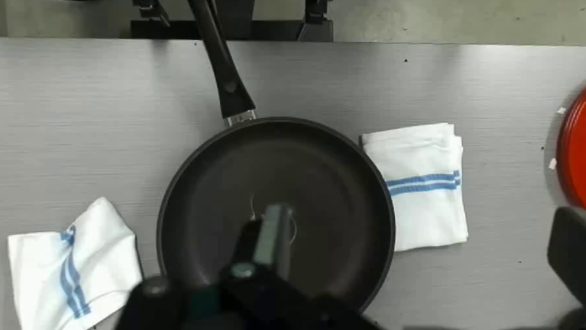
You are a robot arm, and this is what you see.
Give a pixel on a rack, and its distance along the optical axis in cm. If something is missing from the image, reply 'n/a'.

n/a

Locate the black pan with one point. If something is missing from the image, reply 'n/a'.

(285, 176)

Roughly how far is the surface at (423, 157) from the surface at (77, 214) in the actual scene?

47.6 cm

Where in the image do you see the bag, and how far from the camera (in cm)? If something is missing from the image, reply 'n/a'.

n/a

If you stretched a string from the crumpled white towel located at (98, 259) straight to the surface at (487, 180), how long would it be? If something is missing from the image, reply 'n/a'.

56.0 cm

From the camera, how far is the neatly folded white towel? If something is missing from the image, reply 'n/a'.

68.1 cm

